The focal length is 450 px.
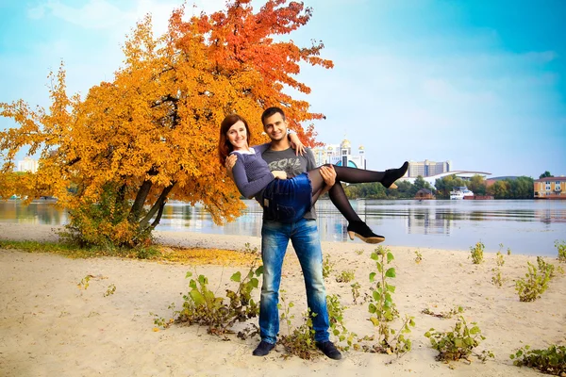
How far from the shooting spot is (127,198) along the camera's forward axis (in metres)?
11.2

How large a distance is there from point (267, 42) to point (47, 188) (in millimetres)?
6447

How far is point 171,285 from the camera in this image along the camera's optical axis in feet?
22.8

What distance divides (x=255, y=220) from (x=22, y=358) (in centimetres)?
2414

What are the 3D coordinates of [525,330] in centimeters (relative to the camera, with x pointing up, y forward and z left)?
(-164, 515, -280)

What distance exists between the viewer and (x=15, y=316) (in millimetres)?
4965

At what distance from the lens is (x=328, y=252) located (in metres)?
12.4

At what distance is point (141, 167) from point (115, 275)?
8.66 ft

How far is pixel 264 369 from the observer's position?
3.68 meters

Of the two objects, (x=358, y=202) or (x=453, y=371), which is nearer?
(x=453, y=371)

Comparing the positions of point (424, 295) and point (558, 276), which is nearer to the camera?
point (424, 295)

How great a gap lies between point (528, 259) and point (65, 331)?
34.0 ft

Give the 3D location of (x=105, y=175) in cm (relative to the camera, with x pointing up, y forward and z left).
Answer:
(27, 939, 373)

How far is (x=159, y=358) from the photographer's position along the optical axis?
12.7 ft

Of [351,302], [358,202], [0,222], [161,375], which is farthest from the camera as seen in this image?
[358,202]

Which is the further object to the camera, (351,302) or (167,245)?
(167,245)

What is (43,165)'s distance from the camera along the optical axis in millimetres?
9672

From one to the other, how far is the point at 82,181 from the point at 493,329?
888 cm

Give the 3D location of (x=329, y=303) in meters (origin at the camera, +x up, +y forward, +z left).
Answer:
(-1.27, 4.95, -0.52)

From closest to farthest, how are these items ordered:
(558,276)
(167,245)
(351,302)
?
(351,302)
(558,276)
(167,245)

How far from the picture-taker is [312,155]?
4.06 meters

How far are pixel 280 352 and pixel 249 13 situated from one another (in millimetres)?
8886

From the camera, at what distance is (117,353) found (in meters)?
3.97
